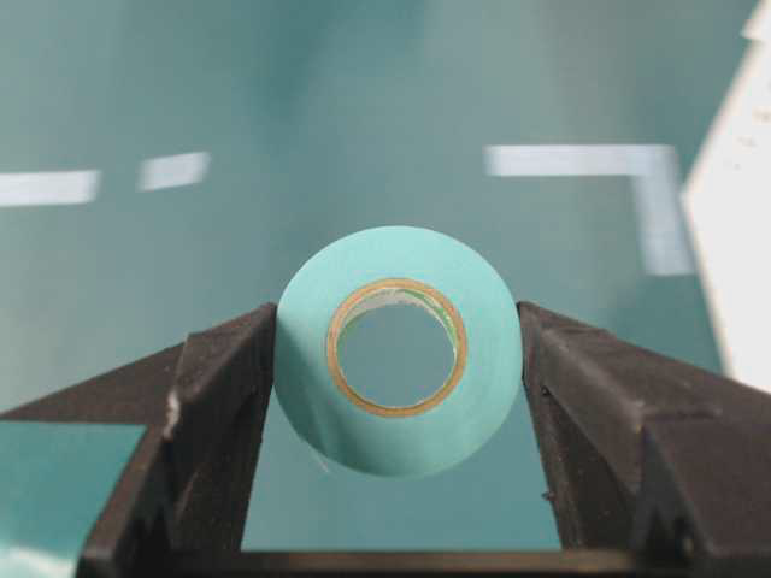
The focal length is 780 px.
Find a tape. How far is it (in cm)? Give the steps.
Pixel: (374, 270)
Edges: (398, 226), (398, 475)
Size in the image = 475 - 226 = 249 px
Physical size ≈ 5.2 cm
Distance from the camera = focal length × physical size / size in the image = 780 × 5.2 / 249 = 16.3 cm
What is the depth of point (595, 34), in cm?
41.9
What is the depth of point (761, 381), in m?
0.30
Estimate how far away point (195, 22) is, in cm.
42.3
